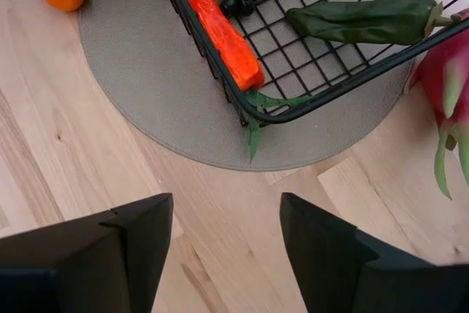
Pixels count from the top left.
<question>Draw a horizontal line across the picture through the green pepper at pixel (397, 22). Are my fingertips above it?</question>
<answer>No.</answer>
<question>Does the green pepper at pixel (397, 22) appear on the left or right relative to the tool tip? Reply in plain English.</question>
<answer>Relative to the end effector, the green pepper at pixel (397, 22) falls on the right.</answer>
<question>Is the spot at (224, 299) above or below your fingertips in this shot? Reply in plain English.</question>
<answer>In the shot, the spot at (224, 299) is below the fingertips.</answer>
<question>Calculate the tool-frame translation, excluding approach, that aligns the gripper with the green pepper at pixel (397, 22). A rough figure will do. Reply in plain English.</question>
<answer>In the tool frame, pointing the fingers straight at the green pepper at pixel (397, 22) calls for a shift of 0.16 m to the right and 0.08 m up.</answer>
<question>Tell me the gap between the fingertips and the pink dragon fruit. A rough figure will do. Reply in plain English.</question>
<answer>Measured at the fingertips, my distance to the pink dragon fruit is 0.27 m.</answer>
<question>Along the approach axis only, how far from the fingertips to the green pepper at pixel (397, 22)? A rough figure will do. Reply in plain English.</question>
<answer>For the fingertips to be even with the green pepper at pixel (397, 22), the arm must advance 0.17 m.</answer>
